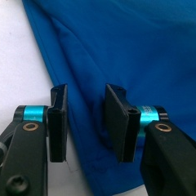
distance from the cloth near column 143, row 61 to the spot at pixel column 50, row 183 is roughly 11.5 cm
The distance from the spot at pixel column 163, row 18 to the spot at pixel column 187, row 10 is 4.3 cm.
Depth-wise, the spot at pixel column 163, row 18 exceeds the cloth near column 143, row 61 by 4.3 cm.
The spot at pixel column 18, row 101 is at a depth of 10.7 cm.
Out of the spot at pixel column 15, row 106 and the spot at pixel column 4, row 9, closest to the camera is the spot at pixel column 15, row 106.
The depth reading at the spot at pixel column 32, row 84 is 11.7 cm.
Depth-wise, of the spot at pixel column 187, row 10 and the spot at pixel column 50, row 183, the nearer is the spot at pixel column 50, row 183.
